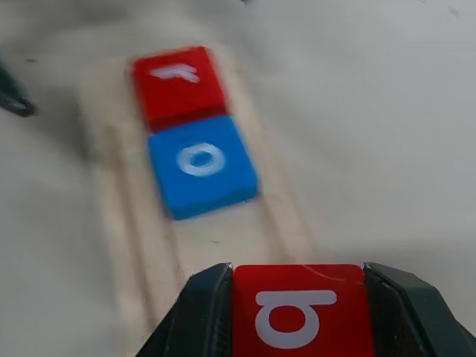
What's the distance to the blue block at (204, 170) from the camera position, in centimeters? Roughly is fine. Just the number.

13

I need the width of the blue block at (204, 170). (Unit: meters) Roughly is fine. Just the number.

0.03

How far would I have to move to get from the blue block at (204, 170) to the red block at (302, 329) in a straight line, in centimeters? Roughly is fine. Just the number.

7

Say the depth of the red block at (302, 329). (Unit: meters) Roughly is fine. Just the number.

0.09

